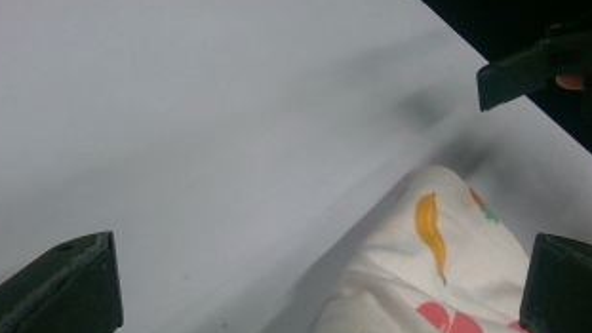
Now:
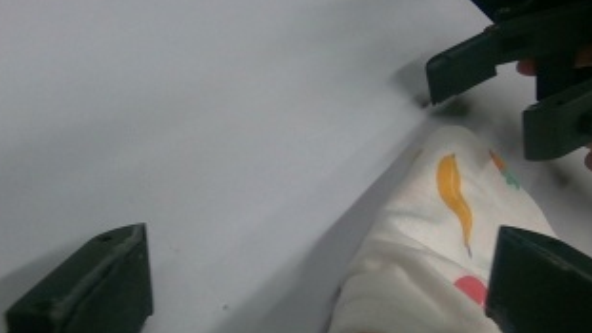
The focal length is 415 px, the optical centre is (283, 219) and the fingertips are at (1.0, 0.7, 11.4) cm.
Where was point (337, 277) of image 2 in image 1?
[322, 301]
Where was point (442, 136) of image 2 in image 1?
[426, 176]
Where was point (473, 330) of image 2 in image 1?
out of view
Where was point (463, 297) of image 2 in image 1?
[423, 321]
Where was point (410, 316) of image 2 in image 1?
out of view
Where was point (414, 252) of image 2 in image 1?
[383, 281]
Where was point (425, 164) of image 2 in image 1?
[406, 202]
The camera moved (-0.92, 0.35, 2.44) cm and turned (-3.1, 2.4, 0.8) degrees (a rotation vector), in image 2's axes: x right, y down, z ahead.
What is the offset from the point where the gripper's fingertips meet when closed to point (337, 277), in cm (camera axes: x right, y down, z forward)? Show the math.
Match in image 1: (322, 301)
Lens distortion: small
Without the rotation = (322, 301) rotated by (3.1, -2.4, -0.8) degrees = (305, 277)
Parallax in x = 305 - 337 = -32 px
Pixels from centre = 305 - 283 = 22 px
Depth = (focal length * move right - pixels from centre * move ahead) / parallax = (415 * (-0.92) - 22 * 2.44) / (-32) = (-381.8 - 53.68) / (-32) = -435.48 / (-32) = 13.6 cm
Right of the camera = (x - centre x) * depth / focal length = (337 - 283) * 13.6 / 415 = 1.8 cm
Down from the camera = (y - centre y) * depth / focal length = (277 - 219) * 13.6 / 415 = 1.9 cm
Offset = (right, down, depth) - fingertips = (1.8, 1.9, 13.6) - (1.0, 0.7, 11.4) = (0.8, 1.2, 2.2) cm
Between the fingers? no
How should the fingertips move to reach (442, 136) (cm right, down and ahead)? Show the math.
Match in image 1: (426, 176)
Lens distortion: small
Without the rotation = (426, 176) rotated by (3.1, -2.4, -0.8) degrees = (407, 152)
Parallax in x = 407 - 442 = -35 px
Pixels from centre = 407 - 283 = 124 px
Depth = (focal length * move right - pixels from centre * move ahead) / parallax = (415 * (-0.92) - 124 * 2.44) / (-35) = (-381.8 - 302.56) / (-35) = -684.36 / (-35) = 19.6 cm
Right of the camera = (x - centre x) * depth / focal length = (442 - 283) * 19.6 / 415 = 7.5 cm
Down from the camera = (y - centre y) * depth / focal length = (136 - 219) * 19.6 / 415 = -3.9 cm
Offset = (right, down, depth) - fingertips = (7.5, -3.9, 19.6) - (1.0, 0.7, 11.4) = (6.5, -4.6, 8.2) cm
Between the fingers? no
